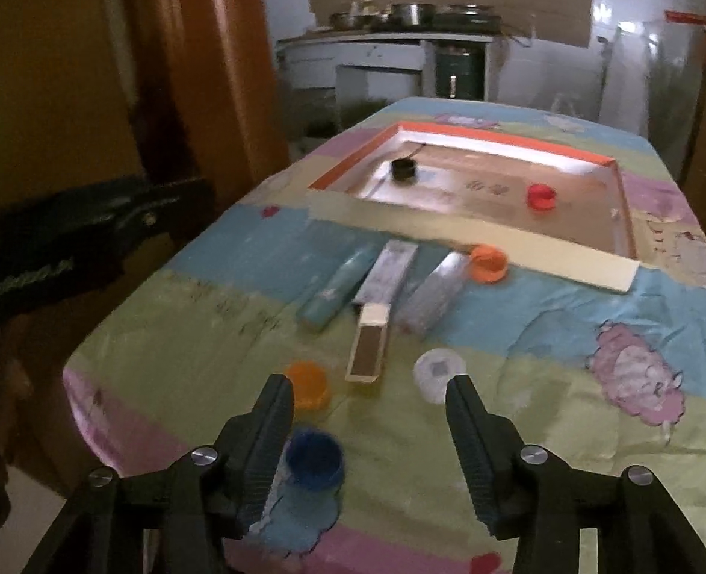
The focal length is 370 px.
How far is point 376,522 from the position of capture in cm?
15.3

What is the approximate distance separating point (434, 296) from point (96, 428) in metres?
0.255

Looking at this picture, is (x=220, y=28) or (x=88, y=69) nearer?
(x=88, y=69)

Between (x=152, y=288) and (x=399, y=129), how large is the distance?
0.376 m

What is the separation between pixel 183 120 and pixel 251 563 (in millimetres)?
391

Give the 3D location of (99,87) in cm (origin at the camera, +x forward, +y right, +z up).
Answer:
(23.3, -22.5, 17.3)

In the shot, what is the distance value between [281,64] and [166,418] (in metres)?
2.298

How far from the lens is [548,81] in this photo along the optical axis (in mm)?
1669

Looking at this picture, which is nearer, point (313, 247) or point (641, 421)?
point (641, 421)

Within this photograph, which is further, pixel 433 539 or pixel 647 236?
pixel 647 236

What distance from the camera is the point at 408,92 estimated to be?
1923 mm

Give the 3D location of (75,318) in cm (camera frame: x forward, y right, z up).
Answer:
(27.8, -26.2, -3.0)

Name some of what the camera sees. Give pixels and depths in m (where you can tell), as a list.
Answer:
- white cap (440,374)
- black cap (404,170): 0.392 m
- shallow cardboard tray (578,260): 0.243 m
- brown-topped box (369,350): 0.214 m
- teal box (331,290): 0.267 m
- white box (386,278): 0.272 m

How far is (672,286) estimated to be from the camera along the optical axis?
0.235 meters

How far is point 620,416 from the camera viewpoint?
6.60 inches

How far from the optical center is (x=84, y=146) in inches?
9.57

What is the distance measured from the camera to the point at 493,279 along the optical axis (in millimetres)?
265

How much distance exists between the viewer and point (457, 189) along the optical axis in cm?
37.0
